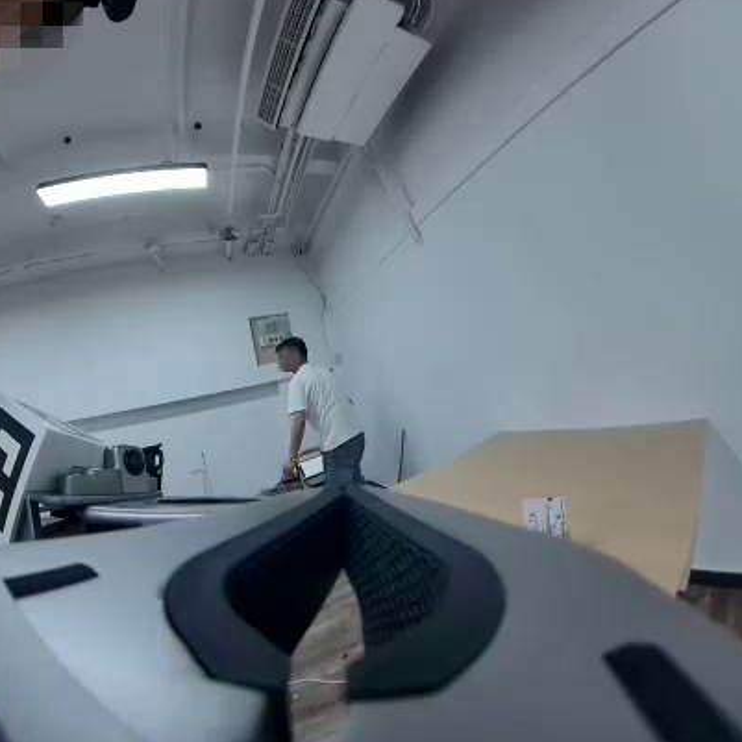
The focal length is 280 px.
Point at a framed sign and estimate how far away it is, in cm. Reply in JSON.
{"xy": [271, 337], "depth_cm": 299.4}
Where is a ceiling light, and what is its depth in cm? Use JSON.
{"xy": [123, 185], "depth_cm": 139.2}
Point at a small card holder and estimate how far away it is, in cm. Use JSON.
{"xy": [543, 519], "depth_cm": 46.9}
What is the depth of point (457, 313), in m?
1.545
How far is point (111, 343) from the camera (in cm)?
236.5
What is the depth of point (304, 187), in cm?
249.3
